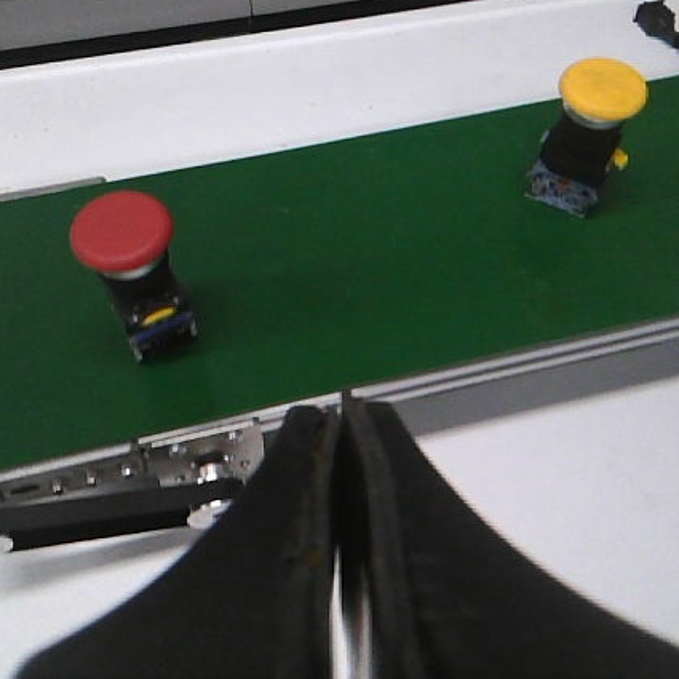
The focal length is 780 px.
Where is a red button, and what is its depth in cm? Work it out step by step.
Position in the image: (122, 230)
Edge pixels: (71, 231), (171, 231)
Span in pixels = 171 - 71 = 100 px
Real span ≈ 3.7 cm
Distance from the camera = focal length · real span / span in pixels = 780 · 3.7 / 100 = 28.9 cm
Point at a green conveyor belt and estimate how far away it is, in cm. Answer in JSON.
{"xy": [382, 256], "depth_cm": 38.2}
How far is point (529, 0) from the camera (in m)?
0.596
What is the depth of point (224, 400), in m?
0.340
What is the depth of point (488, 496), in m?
0.385
